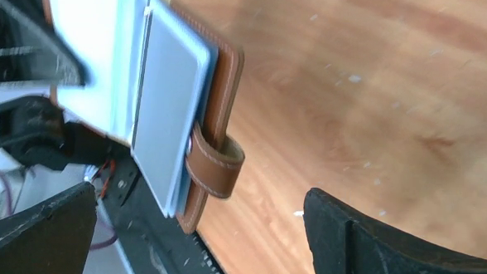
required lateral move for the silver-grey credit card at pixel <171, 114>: left
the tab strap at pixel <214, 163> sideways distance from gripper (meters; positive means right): 0.006
